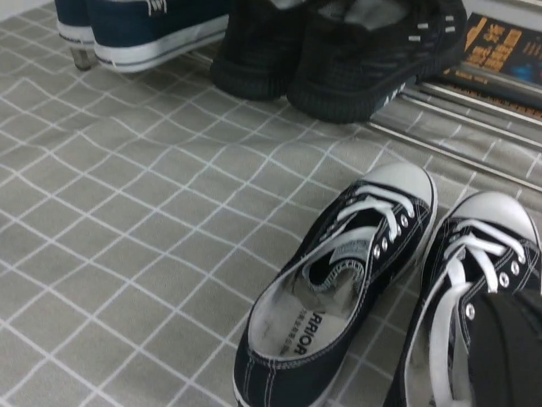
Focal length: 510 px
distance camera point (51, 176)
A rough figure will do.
Estimated at 55 centimeters.

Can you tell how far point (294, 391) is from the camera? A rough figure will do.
The depth is 31 centimeters.

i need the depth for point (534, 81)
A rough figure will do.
Roughly 64 centimeters from the viewpoint.

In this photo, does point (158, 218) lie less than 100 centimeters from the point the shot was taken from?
yes

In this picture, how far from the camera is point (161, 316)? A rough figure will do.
Looks like 41 centimeters.

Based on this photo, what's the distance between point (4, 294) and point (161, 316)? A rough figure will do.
About 13 centimeters, straight-line.

